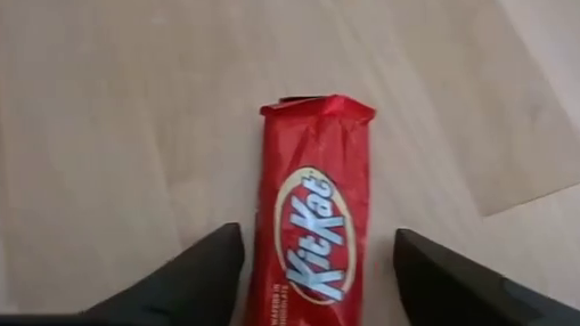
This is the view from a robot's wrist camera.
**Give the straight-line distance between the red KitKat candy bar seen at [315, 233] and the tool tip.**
About 14 mm.

